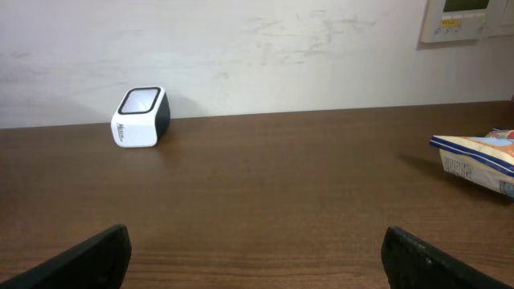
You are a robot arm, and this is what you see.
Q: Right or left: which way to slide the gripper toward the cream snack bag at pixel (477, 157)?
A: Right.
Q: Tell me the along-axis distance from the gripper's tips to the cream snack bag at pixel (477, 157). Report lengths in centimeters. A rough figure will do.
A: About 22 centimeters.
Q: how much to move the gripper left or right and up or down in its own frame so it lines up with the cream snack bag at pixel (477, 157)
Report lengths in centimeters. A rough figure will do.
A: 28 centimeters right, 8 centimeters down.
